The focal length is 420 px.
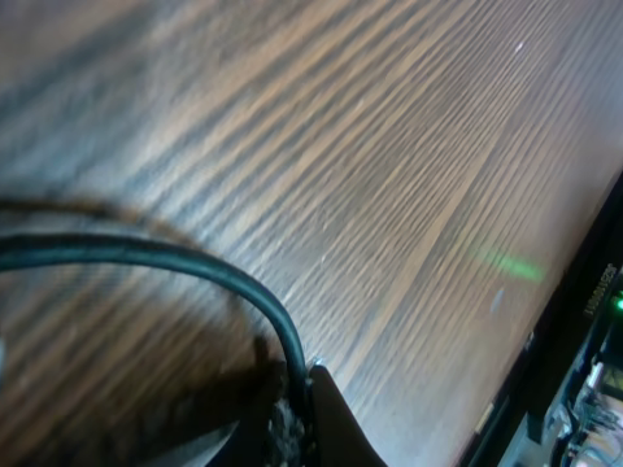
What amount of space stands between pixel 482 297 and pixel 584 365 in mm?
162

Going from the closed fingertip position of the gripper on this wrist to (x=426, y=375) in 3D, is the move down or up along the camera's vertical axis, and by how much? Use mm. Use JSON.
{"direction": "down", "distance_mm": 22}

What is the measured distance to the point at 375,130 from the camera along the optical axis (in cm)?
9.2

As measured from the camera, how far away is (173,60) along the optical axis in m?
0.06

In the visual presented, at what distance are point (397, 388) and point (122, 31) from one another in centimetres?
13.7

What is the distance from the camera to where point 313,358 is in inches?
4.07

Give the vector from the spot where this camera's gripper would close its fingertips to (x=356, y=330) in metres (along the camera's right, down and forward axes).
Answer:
(0.015, -0.008, 0.019)

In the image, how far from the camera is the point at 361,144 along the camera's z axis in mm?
90

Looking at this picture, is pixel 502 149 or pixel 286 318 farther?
pixel 502 149

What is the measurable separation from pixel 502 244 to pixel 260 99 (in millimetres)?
149

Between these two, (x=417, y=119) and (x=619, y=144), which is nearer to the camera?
(x=417, y=119)

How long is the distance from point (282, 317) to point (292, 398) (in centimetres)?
1.8

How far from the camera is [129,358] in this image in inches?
2.56

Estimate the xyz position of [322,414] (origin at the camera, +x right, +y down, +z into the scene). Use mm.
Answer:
(2, 29, 68)

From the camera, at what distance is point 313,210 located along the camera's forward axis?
0.280ft

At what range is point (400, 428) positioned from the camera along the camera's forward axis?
0.537 feet

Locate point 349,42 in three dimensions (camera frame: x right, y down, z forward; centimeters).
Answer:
(0.7, -3.5, 7.7)

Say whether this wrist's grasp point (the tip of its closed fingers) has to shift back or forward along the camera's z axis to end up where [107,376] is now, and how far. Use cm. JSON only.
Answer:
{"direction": "back", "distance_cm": 3.2}

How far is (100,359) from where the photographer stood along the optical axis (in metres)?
0.06

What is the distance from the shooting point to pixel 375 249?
0.11 m

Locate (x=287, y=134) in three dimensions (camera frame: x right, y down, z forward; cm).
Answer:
(-0.4, -1.7, 7.4)

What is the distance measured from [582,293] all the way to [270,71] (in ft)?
1.02

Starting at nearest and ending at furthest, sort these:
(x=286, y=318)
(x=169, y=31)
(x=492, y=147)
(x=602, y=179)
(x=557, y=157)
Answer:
(x=169, y=31) → (x=286, y=318) → (x=492, y=147) → (x=557, y=157) → (x=602, y=179)

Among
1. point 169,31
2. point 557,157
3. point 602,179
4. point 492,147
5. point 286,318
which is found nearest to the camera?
point 169,31

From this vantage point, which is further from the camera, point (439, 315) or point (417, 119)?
point (439, 315)

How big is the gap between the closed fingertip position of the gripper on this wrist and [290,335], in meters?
0.02

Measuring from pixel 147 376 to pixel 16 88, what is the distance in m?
0.05
